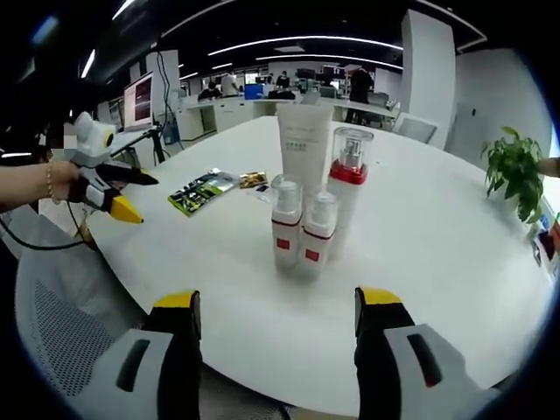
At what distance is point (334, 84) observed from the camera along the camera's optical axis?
390.6 centimetres

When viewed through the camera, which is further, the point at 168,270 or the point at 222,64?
the point at 222,64

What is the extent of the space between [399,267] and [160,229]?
414mm

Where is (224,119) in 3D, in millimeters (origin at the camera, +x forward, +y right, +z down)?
(2701, -878, -1503)

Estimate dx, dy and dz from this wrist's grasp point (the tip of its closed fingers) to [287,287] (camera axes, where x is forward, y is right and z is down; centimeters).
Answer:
(8.8, 0.1, 4.0)

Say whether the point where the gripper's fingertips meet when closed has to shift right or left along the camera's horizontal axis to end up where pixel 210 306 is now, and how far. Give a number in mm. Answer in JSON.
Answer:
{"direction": "left", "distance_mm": 93}

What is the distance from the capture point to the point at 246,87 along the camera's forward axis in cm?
243.7

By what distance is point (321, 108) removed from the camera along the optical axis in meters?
0.16

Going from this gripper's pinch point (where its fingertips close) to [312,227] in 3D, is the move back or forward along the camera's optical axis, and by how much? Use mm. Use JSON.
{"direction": "forward", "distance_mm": 41}

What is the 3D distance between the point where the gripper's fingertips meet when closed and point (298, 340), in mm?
90

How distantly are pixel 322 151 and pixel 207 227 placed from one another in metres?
0.23

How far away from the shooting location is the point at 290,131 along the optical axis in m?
0.18

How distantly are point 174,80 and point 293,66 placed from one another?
3.56 metres

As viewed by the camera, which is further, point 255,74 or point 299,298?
point 255,74

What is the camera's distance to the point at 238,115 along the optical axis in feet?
8.41

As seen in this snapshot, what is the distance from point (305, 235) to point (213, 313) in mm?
142

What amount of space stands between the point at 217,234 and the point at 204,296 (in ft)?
0.36

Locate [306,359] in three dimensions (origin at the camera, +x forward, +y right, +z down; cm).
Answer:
(14.3, 3.0, 15.2)

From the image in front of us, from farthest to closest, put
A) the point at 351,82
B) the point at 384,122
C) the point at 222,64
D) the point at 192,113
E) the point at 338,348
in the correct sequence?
1. the point at 222,64
2. the point at 351,82
3. the point at 192,113
4. the point at 384,122
5. the point at 338,348

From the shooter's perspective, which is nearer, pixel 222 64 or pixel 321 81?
pixel 321 81

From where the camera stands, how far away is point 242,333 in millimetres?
168

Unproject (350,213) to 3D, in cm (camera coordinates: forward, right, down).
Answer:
(19.5, 8.1, 0.4)

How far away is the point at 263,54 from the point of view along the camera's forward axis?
165.41 inches

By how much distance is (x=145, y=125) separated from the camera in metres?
0.55

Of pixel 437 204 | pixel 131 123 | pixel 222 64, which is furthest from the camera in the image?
pixel 222 64

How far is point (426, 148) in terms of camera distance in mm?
724

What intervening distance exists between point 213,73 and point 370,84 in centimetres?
469.8
